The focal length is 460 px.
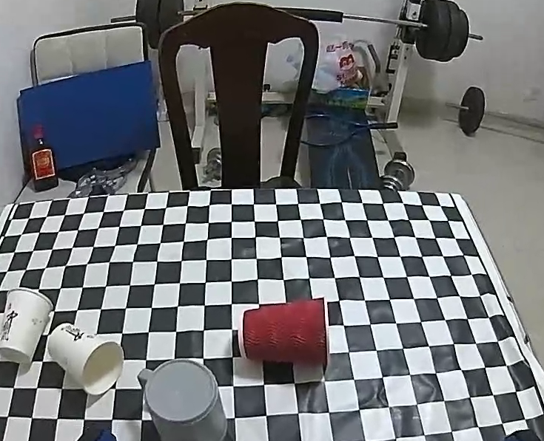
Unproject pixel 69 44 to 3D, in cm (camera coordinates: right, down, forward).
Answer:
(-66.3, -60.1, 132.1)

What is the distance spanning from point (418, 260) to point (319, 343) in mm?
286

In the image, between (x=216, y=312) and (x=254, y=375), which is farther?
(x=216, y=312)

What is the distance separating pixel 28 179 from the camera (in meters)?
1.378

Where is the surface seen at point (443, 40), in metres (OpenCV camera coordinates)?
(0.759, -0.863, 1.888)

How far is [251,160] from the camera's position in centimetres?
132.8

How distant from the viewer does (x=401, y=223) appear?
31.02 inches

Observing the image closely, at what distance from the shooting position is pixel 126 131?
1405mm

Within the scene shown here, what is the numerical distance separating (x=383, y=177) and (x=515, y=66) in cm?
130.6

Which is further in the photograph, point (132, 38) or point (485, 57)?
point (485, 57)

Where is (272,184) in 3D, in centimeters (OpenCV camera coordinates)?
(-0.1, -11.1, 138.9)

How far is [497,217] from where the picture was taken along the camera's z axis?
1976 millimetres

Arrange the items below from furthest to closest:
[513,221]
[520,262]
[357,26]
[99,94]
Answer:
[357,26] → [513,221] → [520,262] → [99,94]

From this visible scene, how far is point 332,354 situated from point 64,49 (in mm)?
1314

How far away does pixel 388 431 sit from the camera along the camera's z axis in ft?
1.636

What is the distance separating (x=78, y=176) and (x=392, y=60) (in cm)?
165.4

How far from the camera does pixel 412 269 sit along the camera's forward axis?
0.705 m

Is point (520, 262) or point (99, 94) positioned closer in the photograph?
point (99, 94)

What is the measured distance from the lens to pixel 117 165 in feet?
4.548

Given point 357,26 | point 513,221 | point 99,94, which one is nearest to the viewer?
point 99,94

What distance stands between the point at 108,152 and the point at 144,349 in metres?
0.984

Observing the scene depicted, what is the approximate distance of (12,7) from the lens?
110.3 cm

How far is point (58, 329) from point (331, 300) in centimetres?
38.6
